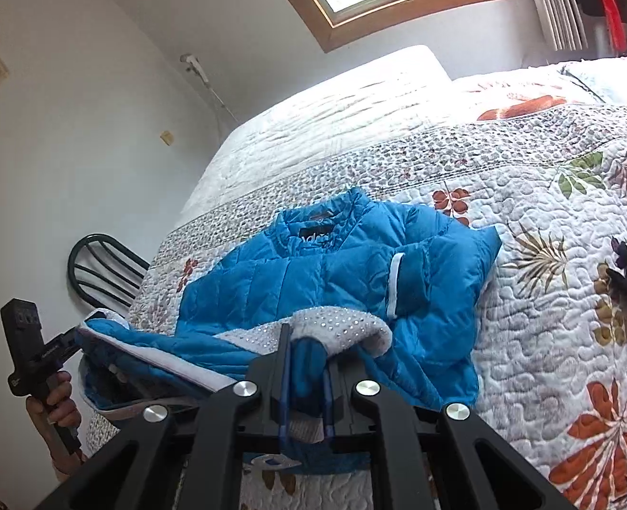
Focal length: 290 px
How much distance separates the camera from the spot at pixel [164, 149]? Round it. 150 cm, roughly.
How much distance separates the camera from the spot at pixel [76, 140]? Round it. 103 cm, roughly.
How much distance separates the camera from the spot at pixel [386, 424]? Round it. 6 cm, roughly.
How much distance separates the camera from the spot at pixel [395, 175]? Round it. 46 cm, roughly.
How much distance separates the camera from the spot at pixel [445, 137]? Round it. 45 cm, roughly.
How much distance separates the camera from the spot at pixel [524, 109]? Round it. 42 cm, roughly.
